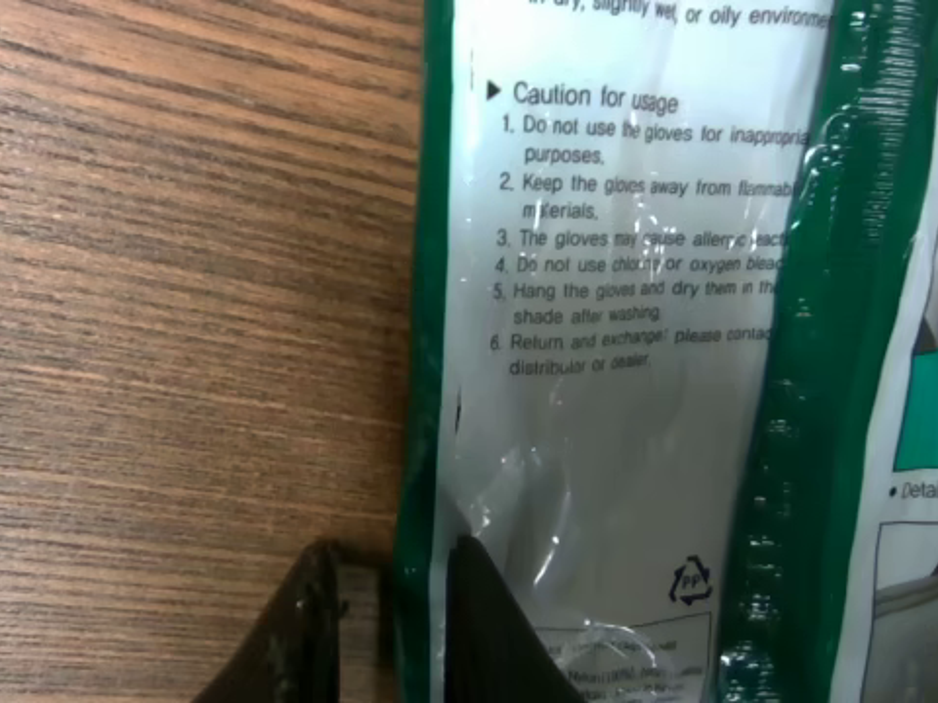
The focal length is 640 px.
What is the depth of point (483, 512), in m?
0.093
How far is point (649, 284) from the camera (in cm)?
9.0
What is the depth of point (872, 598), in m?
0.102
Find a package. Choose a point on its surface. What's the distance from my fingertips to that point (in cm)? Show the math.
Where the fingertips would meet: pixel (388, 577), depth ~ 9.5 cm
Package: pixel (616, 108), depth ~ 8.5 cm
Forward = object depth - fingertip depth = 8.5 - 9.5 = -1.0 cm
Right of the fingertips ~ 3.1 cm
Down from the fingertips ~ -6.7 cm
Distance = sqrt(forward**2 + right**2 + down**2) = sqrt((-1.0)**2 + 3.1**2 + (-6.7)**2) = 7.4 cm
